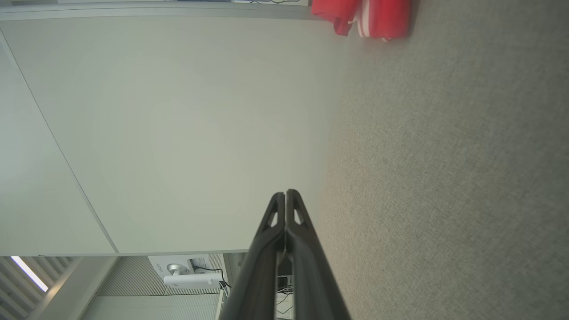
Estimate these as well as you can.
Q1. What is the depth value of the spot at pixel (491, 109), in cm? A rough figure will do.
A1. 12 centimeters

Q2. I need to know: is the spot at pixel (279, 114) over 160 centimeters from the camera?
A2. nope

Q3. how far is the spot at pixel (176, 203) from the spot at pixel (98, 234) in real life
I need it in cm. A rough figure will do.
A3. 42 centimeters

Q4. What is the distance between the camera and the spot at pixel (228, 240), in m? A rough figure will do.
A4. 1.06 meters

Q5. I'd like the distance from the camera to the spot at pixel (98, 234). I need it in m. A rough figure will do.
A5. 0.98 meters

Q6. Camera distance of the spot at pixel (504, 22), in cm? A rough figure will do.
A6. 11 centimeters

